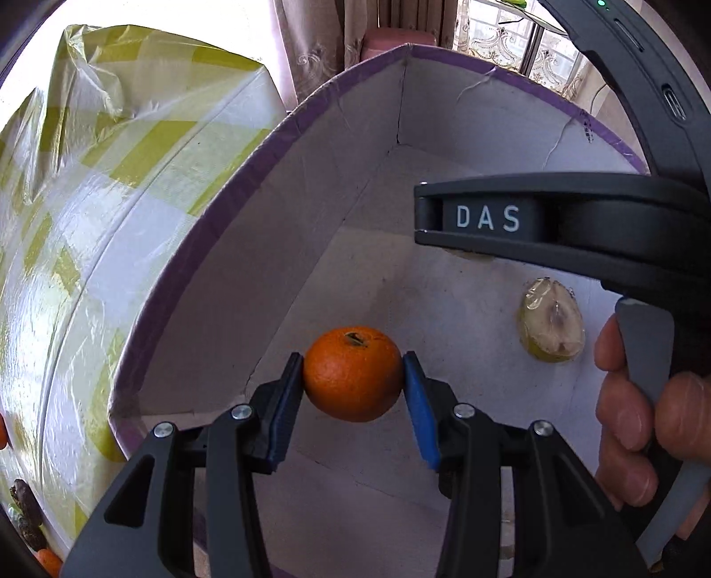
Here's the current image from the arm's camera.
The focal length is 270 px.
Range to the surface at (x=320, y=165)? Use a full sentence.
Looking through the camera, the surface at (x=320, y=165) is about 14.7 centimetres away.
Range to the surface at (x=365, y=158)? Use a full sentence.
Looking through the camera, the surface at (x=365, y=158) is about 20.2 centimetres away.
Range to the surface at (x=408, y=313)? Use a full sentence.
Looking through the camera, the surface at (x=408, y=313) is about 19.0 centimetres away.
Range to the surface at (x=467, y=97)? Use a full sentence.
Looking through the camera, the surface at (x=467, y=97) is about 17.8 centimetres away.
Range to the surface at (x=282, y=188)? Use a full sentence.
Looking through the camera, the surface at (x=282, y=188) is about 12.3 centimetres away.
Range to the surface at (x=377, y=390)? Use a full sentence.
Looking through the camera, the surface at (x=377, y=390) is about 10.0 centimetres away.
